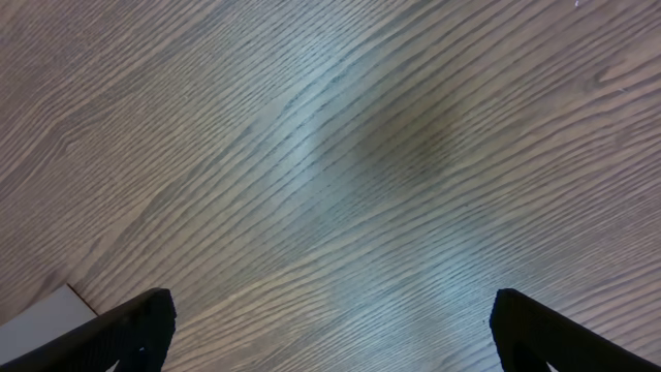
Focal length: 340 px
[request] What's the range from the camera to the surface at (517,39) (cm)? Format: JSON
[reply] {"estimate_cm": 24.6}
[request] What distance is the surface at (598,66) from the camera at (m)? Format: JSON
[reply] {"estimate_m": 0.246}
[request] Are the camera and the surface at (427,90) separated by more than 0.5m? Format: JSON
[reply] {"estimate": false}
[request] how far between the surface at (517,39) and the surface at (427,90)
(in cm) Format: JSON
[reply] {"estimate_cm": 7.3}
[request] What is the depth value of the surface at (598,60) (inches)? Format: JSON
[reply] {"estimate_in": 9.6}
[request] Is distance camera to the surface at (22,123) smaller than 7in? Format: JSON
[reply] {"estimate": false}
